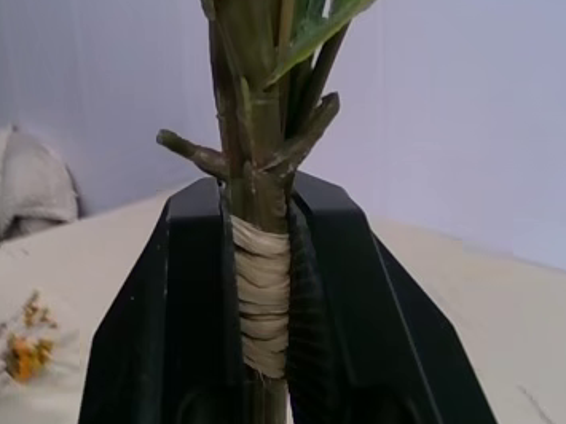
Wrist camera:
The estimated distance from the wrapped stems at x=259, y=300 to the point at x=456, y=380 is 26 millimetres.
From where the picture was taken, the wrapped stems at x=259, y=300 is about 81 millimetres away.
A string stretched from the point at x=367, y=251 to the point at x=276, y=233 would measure 14 millimetres.
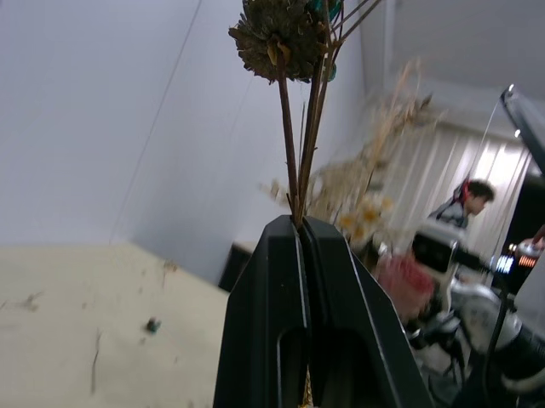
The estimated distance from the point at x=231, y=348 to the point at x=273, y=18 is 96 millimetres.
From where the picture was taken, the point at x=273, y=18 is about 104 millimetres away.
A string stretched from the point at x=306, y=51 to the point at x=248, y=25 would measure 22 millimetres.
